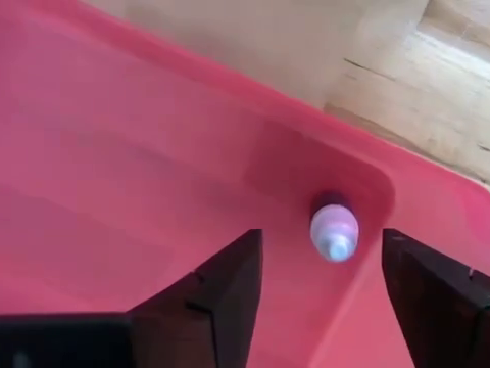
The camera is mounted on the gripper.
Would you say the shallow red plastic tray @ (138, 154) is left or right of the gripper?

left

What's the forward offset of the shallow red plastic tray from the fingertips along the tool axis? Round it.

5 cm

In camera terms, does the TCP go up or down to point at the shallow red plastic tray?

up

